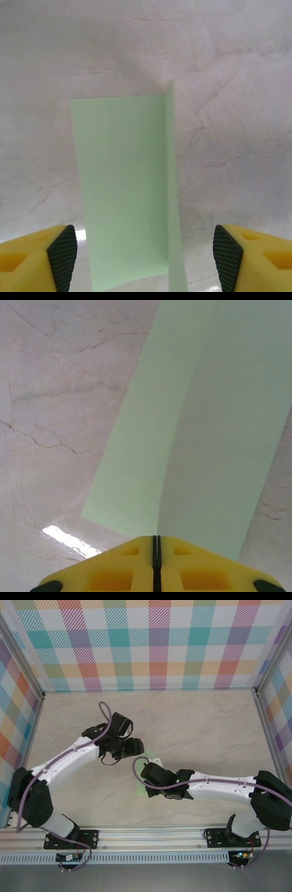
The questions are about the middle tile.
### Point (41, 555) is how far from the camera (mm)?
179mm.

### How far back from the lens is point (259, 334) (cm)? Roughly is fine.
16cm or so.

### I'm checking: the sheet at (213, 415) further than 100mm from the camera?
Yes

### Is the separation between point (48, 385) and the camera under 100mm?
No

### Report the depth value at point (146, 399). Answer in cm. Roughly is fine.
I'd estimate 18cm.

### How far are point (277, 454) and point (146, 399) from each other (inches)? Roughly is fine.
approx 3in

